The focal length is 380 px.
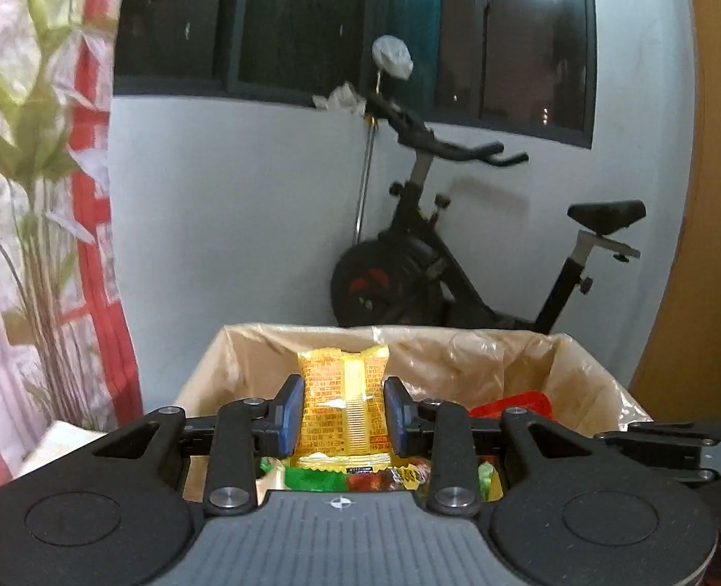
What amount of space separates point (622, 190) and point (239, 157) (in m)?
1.251

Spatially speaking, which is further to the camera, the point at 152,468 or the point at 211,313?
the point at 211,313

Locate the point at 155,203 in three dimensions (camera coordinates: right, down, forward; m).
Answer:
(-0.541, -0.238, 0.894)

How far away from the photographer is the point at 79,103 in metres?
0.411

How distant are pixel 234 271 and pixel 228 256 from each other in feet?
0.194

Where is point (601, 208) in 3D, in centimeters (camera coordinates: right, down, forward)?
(65.1, -22.4, 86.6)

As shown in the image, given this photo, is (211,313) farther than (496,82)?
No

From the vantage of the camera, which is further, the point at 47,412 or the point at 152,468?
the point at 47,412

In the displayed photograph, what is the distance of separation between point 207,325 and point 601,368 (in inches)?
44.42

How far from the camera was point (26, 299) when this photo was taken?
36.5cm

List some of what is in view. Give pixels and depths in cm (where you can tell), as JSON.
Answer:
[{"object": "red wrapper", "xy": [512, 405]}, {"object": "yellow snack packet", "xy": [343, 398]}, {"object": "exercise bike", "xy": [458, 269], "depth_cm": 122.5}, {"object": "tan bag", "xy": [453, 357], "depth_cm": 29.9}]

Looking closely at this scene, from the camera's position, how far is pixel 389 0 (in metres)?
1.455

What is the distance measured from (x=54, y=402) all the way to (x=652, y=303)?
153.3 centimetres

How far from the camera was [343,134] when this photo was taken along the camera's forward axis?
1.445 meters

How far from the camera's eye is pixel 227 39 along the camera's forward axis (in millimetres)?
1025

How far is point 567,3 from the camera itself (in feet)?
3.271

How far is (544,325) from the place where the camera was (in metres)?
1.078

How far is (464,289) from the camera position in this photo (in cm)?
121.8
